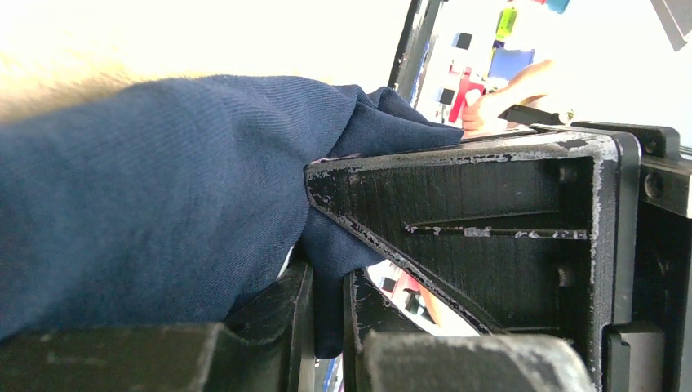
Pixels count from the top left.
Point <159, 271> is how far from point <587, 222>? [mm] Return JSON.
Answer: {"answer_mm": 97}
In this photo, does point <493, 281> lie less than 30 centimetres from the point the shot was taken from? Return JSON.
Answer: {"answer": true}
